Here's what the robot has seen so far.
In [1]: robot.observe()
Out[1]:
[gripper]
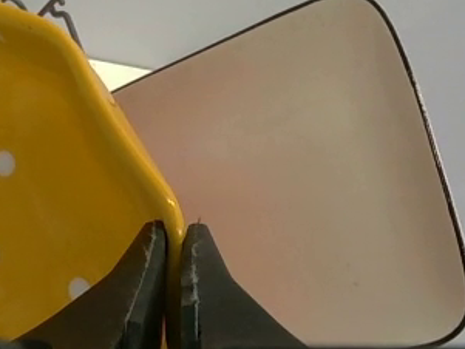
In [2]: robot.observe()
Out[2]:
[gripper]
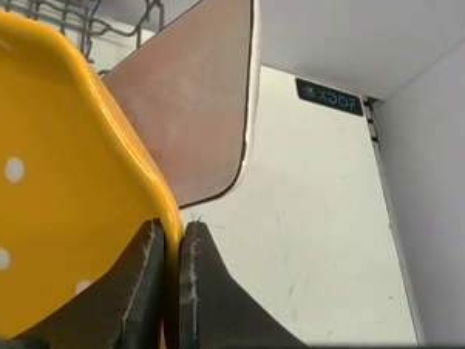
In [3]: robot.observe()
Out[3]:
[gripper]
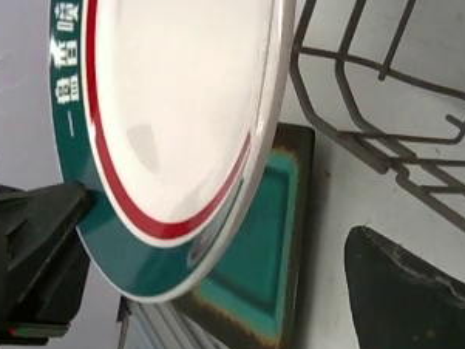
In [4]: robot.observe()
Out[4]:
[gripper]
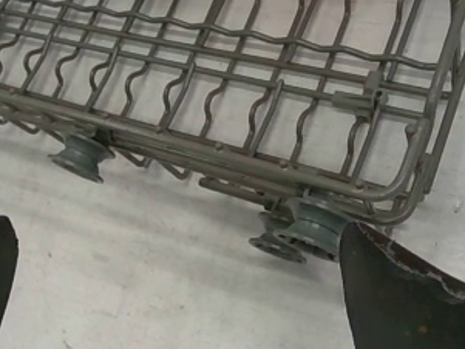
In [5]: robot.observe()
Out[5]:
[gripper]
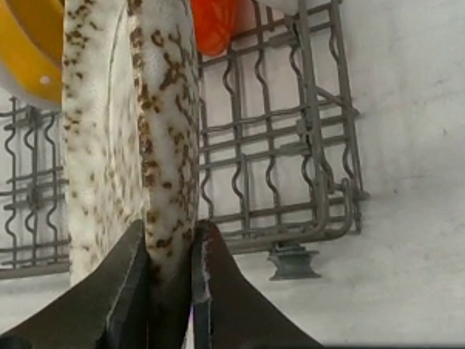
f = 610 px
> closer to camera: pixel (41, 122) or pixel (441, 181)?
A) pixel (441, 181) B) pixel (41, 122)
A
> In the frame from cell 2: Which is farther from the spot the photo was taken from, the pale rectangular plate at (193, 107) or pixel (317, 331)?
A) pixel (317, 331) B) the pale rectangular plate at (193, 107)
A
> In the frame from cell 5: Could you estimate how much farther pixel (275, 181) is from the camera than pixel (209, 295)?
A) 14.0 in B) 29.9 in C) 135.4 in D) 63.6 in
A
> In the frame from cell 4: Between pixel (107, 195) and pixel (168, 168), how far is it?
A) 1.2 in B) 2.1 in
B
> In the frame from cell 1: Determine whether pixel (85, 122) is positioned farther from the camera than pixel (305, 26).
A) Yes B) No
B
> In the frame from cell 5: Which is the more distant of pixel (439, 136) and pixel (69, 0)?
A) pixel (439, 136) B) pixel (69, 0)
A
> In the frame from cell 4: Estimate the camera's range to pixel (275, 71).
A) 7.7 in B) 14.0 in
B
